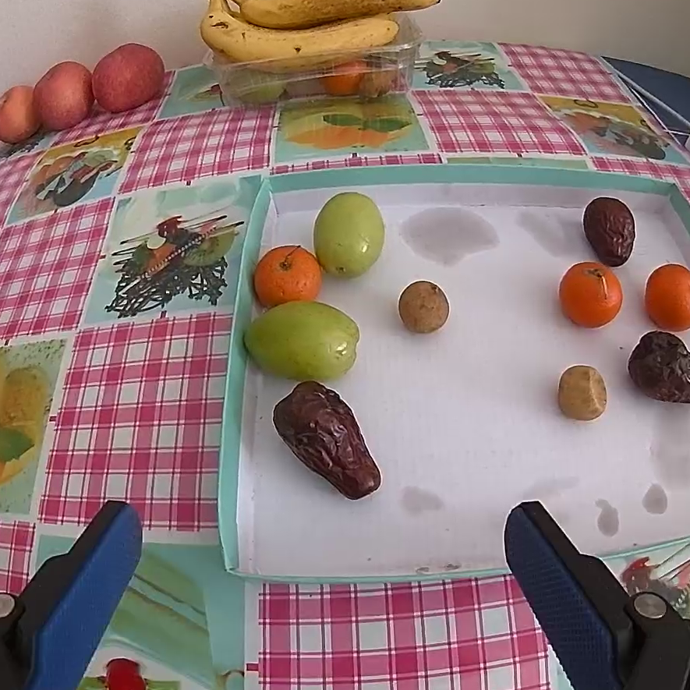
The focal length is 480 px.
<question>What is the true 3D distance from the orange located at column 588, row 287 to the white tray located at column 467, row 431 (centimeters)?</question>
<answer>roughly 9.8 cm</answer>
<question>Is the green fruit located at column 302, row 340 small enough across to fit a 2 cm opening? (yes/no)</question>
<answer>no</answer>
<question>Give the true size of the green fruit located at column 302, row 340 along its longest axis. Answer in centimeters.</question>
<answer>roughly 5.3 cm</answer>
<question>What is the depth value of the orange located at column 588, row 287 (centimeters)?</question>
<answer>roughly 21.3 cm</answer>
